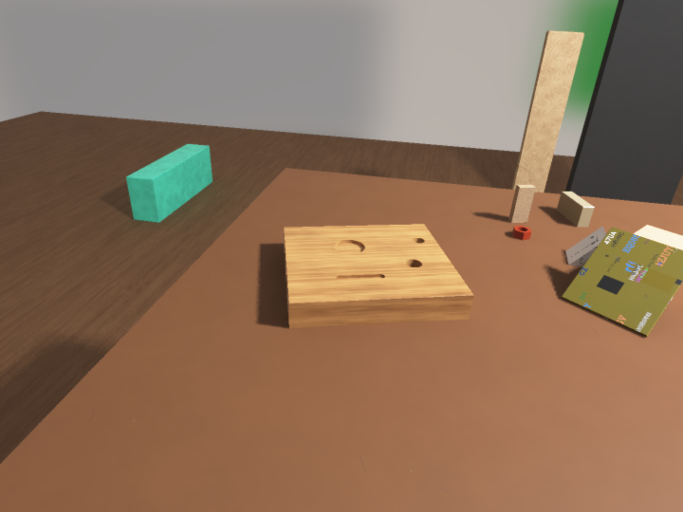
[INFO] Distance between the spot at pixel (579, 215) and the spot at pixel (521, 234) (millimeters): 136
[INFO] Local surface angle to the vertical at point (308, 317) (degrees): 0
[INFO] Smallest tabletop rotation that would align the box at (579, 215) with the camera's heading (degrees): 6
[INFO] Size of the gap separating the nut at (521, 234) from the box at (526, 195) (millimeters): 40
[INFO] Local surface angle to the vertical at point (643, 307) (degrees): 55
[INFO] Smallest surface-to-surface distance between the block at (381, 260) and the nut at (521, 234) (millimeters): 162
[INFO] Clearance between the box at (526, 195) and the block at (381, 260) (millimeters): 199
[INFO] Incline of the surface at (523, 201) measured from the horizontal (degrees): 90
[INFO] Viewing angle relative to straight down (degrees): 62
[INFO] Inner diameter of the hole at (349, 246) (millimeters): 43
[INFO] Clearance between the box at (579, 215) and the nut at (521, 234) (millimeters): 110
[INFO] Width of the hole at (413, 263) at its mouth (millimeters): 22
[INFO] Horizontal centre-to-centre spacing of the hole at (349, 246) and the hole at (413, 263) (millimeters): 93
